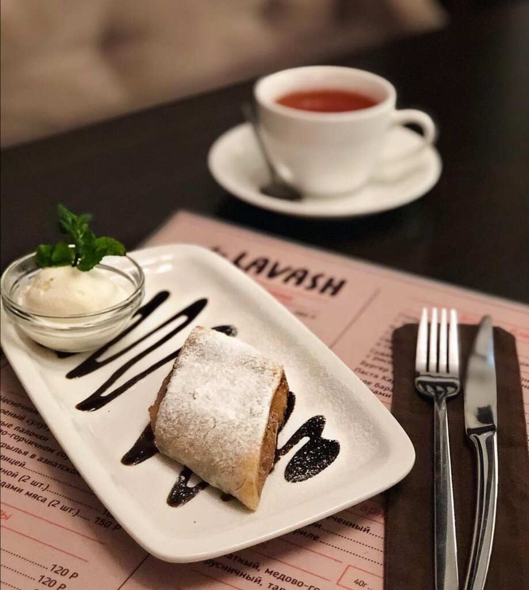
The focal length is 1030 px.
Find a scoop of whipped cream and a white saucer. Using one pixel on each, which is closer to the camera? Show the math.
Scoop of whipped cream: at (71, 292), depth ≈ 50.6 cm
White saucer: at (363, 201), depth ≈ 65.5 cm
Compare the depths: 50.6 < 65.5
Closer: scoop of whipped cream
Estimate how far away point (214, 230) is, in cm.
64.1
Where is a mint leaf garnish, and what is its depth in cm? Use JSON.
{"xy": [77, 245], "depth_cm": 51.3}
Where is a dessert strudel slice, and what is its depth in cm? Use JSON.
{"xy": [221, 413], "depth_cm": 44.7}
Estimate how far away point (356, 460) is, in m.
0.45
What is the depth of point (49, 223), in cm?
63.9
